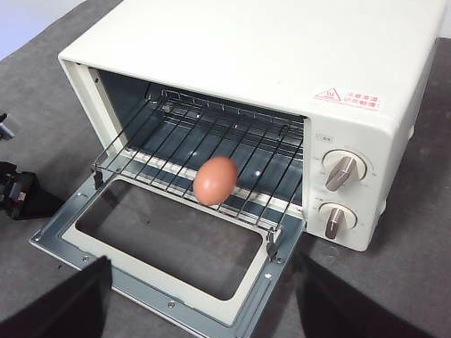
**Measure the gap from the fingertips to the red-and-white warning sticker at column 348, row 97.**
about 0.25 m

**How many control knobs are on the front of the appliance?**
Two knobs.

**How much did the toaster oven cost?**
The photo can't tell me that.

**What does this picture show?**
A white toaster oven sits on a dark surface with its door open and a brown, egg-shaped object resting on its wire rack.

